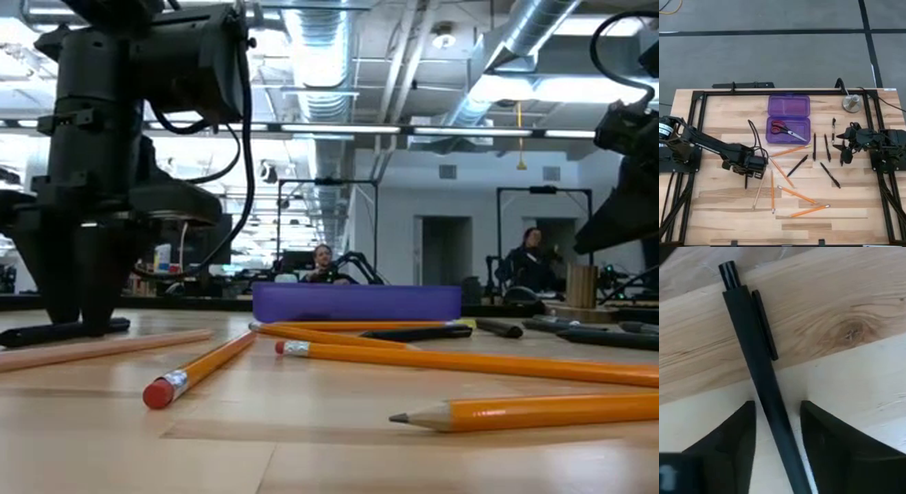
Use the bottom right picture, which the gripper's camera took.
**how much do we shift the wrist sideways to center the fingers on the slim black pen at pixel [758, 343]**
11 mm left.

